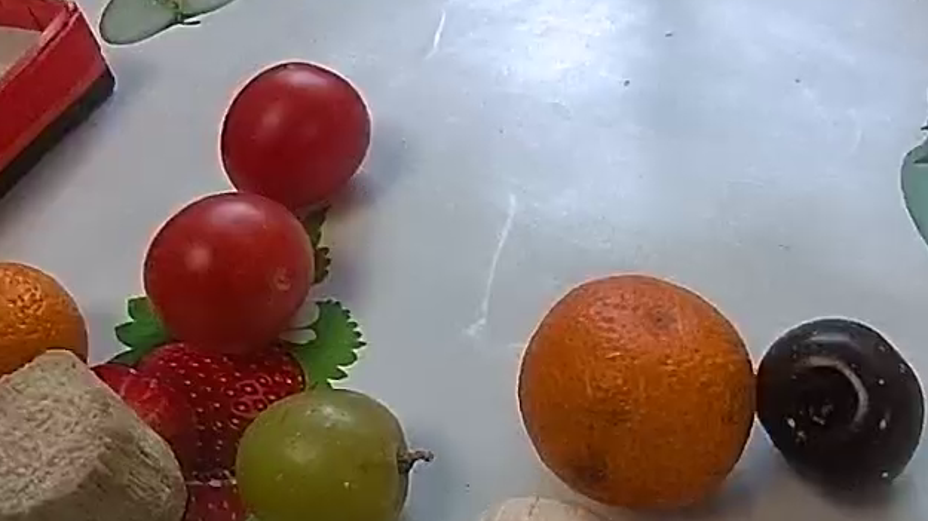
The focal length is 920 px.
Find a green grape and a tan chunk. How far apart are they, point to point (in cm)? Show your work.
Green grape: pixel (324, 468), depth: about 13.5 cm
Tan chunk: pixel (51, 462), depth: about 13.4 cm
Offset in the image plane: about 4.6 cm
Depth offset = 13.5 - 13.4 = 0.1 cm
Total distance = sqrt(offset in the image plane^2 + depth offset^2) = sqrt(4.6^2 + 0.1^2) = 4.6 cm
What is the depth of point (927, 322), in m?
0.16
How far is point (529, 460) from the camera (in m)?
0.15
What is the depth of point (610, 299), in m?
0.14
